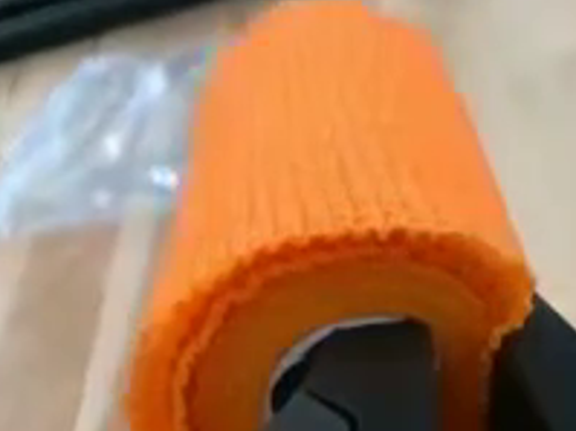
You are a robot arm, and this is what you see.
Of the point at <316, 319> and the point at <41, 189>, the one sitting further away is the point at <41, 189>.
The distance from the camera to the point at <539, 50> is 427 mm.
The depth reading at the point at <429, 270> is 89 mm.
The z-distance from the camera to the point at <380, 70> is 125 mm.
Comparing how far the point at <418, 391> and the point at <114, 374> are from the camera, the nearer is the point at <418, 391>.
